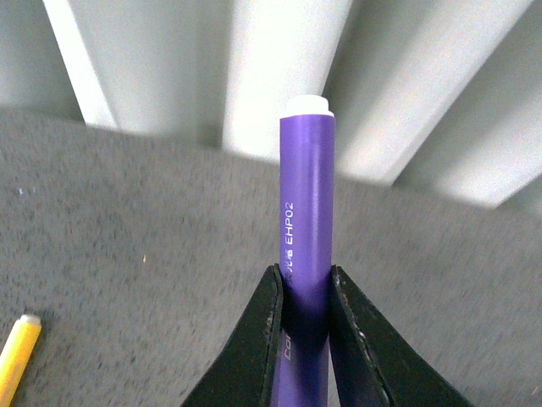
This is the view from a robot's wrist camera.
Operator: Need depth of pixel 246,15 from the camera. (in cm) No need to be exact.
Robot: I'd estimate 23 cm.
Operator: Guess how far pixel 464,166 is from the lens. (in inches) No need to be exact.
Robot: Its depth is about 13 in.
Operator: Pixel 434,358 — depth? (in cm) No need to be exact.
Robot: Roughly 27 cm.
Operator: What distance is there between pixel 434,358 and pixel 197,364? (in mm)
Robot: ~185 mm
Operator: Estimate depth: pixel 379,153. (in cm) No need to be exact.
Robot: Estimated at 31 cm.
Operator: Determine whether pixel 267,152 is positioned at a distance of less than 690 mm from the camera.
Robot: yes
